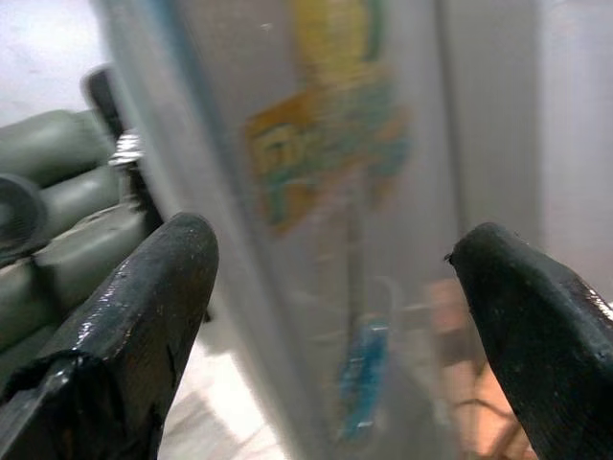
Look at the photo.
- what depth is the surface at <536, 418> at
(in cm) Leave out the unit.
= 6.7
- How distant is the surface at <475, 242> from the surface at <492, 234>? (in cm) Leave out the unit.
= 0.4
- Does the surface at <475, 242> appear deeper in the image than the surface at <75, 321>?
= yes
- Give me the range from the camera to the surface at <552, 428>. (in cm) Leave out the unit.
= 6.4
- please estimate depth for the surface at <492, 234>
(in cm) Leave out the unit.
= 9.0
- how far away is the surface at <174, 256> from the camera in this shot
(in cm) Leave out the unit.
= 7.5
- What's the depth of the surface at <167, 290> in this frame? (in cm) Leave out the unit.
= 6.9
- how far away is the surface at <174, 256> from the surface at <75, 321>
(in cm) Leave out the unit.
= 2.0
